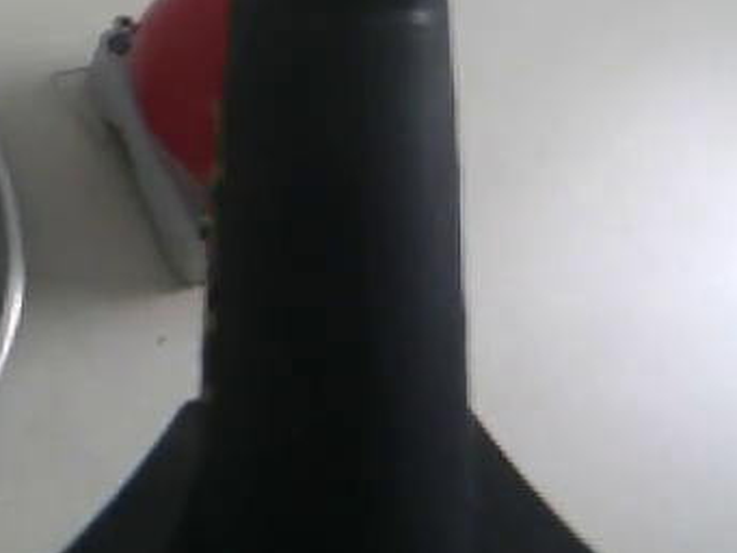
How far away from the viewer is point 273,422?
0.252ft

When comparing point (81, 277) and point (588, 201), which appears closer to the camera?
point (81, 277)

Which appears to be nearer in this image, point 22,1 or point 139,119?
point 139,119

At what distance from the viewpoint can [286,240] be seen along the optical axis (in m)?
0.078

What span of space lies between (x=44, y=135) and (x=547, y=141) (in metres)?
0.197

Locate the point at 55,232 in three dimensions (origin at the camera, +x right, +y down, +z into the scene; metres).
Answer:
(-0.094, -0.013, 0.316)

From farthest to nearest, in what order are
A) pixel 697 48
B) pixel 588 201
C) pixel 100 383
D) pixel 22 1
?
pixel 697 48 > pixel 588 201 > pixel 22 1 > pixel 100 383

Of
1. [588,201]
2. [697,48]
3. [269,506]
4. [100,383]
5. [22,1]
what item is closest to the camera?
[269,506]

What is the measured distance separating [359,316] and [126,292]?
0.829 ft

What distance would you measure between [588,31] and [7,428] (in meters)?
0.297

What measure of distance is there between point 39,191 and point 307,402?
26.4 centimetres

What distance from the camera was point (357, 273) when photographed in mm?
77

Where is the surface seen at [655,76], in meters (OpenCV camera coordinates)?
(0.126, -0.088, 0.467)

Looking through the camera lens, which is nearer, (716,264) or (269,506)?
(269,506)

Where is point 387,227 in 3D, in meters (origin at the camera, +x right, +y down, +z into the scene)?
(0.001, -0.004, 0.078)

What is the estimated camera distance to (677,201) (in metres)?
0.440

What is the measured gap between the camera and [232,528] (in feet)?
0.256

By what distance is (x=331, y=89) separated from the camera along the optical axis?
7.9 centimetres

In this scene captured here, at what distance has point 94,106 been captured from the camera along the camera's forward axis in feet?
1.109

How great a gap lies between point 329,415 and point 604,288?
34.0 cm

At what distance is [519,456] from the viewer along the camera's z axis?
14.12 inches

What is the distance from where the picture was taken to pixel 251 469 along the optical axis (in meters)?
0.077
